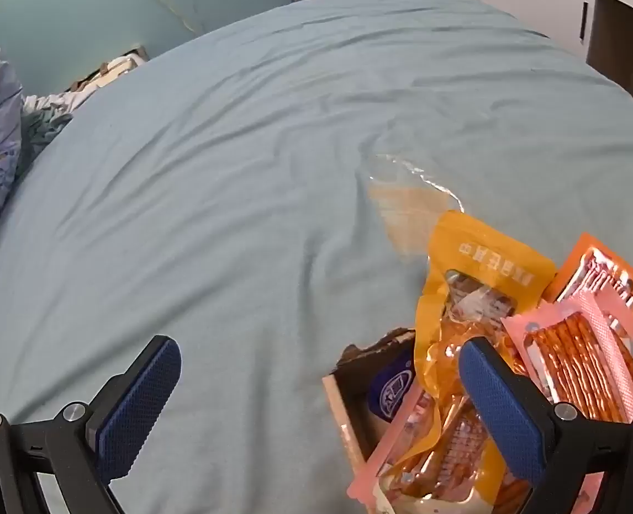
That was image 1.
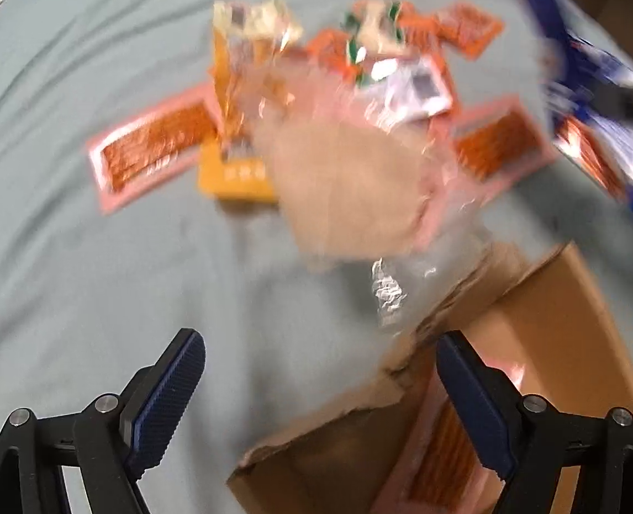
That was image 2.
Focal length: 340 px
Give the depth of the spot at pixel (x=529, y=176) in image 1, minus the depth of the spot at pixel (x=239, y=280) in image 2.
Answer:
99 millimeters.
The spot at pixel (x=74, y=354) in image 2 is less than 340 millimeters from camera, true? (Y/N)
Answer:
Y.
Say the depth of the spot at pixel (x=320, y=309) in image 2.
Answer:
Around 173 millimeters.
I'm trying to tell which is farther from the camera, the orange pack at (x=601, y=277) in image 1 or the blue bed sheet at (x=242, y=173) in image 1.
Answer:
The blue bed sheet.
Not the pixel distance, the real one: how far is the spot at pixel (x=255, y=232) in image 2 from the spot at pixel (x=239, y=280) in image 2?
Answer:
Around 28 millimeters.
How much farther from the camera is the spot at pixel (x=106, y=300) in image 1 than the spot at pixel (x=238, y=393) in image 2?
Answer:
144 millimeters.
